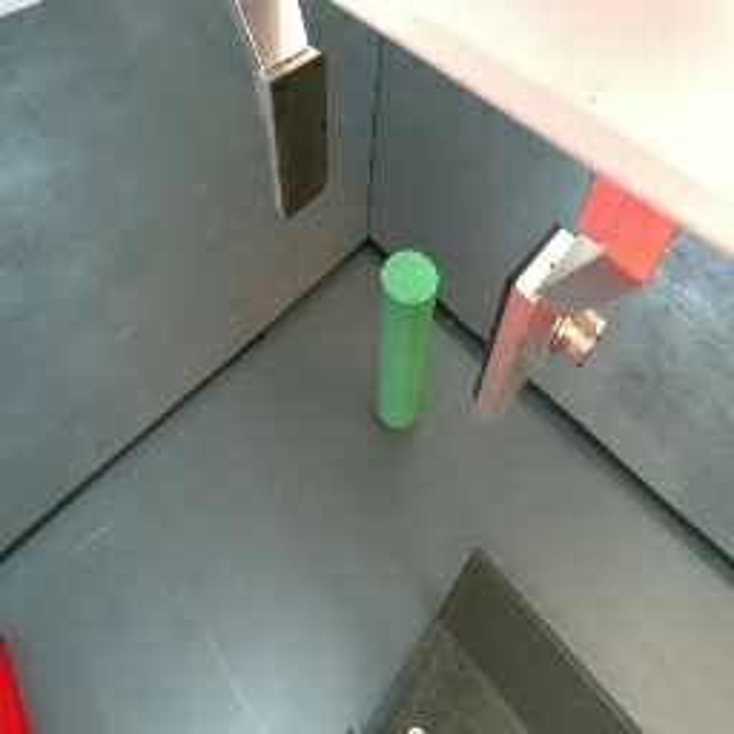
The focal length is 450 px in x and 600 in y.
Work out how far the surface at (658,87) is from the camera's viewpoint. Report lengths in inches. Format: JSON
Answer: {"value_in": 2.4}
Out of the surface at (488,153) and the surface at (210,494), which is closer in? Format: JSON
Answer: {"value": "surface at (210,494)"}
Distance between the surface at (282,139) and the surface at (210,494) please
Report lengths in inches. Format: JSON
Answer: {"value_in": 9.1}
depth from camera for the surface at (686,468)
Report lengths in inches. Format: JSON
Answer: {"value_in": 11.2}
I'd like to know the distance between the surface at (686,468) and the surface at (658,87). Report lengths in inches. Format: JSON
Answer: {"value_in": 11.4}
